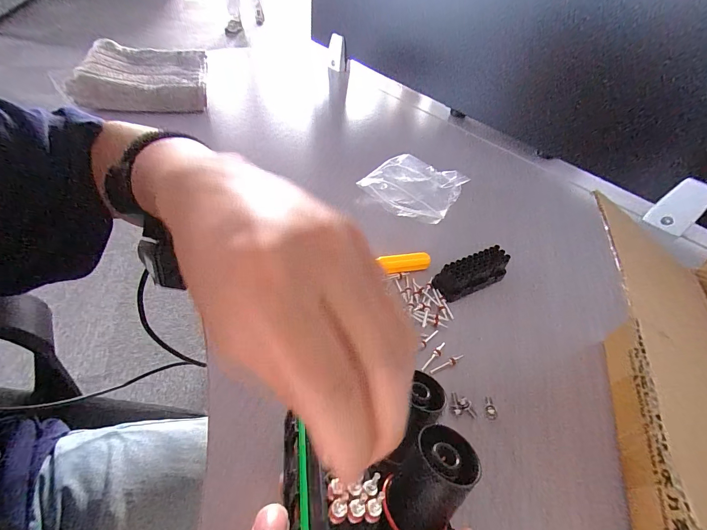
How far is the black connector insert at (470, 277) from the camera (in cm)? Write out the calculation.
Edges: (434, 288), (509, 255)
Physical size ≈ 7.6 cm
Apparent size = sqrt((509 - 434)^2 + (288 - 255)^2) = 82 px
Focal length ≈ 330 px
Depth = focal length * physical size / apparent size = 330 * 7.6 / 82 = 30.6 cm
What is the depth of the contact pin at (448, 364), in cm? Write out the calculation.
Edges: (432, 374), (463, 354)
Physical size ≈ 2.8 cm
Apparent size = sqrt((463 - 432)^2 + (374 - 354)^2) = 37 px
Depth = focal length * physical size / apparent size = 330 * 2.8 / 37 = 25.0 cm
